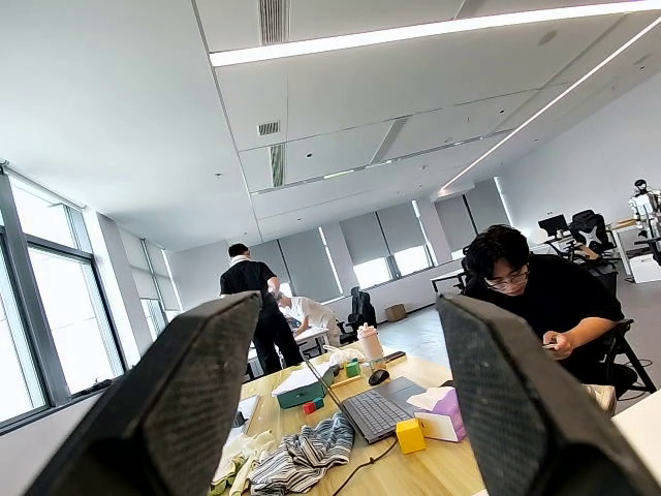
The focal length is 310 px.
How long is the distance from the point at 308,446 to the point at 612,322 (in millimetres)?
1052

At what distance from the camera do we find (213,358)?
0.071 meters

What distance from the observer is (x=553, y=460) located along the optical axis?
50 mm

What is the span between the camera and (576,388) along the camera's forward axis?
5.5 centimetres

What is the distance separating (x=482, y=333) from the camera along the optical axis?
70 mm

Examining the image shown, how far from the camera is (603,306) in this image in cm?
105.8

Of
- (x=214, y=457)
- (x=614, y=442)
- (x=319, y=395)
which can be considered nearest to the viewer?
(x=614, y=442)

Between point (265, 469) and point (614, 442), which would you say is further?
point (265, 469)

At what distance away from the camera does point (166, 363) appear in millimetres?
60

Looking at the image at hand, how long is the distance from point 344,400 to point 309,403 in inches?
4.86

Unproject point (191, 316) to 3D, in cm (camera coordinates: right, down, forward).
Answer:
(-3.4, 1.0, 7.1)

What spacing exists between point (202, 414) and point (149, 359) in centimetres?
1.7

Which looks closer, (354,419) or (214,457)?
(214,457)

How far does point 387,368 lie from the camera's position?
1.331 m

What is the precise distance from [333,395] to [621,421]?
850 millimetres

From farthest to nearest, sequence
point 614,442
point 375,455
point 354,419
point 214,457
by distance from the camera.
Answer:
point 354,419 > point 375,455 > point 214,457 > point 614,442

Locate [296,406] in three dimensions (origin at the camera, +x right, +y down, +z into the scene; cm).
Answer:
(-16.9, 50.7, 118.9)

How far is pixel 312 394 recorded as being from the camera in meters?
1.176

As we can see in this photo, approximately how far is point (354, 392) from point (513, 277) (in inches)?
27.74

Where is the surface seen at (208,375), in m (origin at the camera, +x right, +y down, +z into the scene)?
(-0.029, 0.022, 0.069)

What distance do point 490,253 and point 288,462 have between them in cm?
85.8

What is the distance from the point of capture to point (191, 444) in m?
0.063

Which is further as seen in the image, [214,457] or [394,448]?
[394,448]
